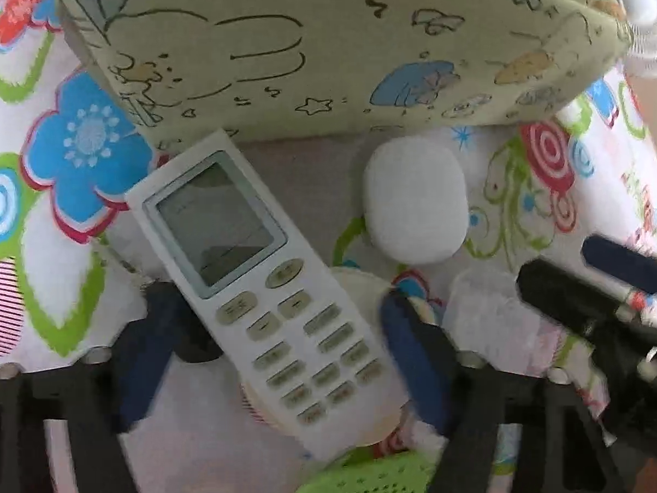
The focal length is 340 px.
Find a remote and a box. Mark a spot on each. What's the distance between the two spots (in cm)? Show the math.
Remote: pixel (261, 289), depth ≈ 10.4 cm
Box: pixel (332, 50), depth ≈ 7.9 cm
Difference in the image plane ≈ 6.9 cm
Depth difference = 10.4 − 7.9 = 2.5 cm
Total distance = √(difference in the image plane² + depth difference²) = √(6.9² + 2.5²) = 7.3 cm
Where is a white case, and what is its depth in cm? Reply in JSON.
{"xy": [414, 196], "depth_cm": 12.8}
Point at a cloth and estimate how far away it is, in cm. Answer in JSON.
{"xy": [4, 125], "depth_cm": 14.0}
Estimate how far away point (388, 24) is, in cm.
6.9
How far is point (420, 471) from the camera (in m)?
0.109
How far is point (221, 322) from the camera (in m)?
0.101
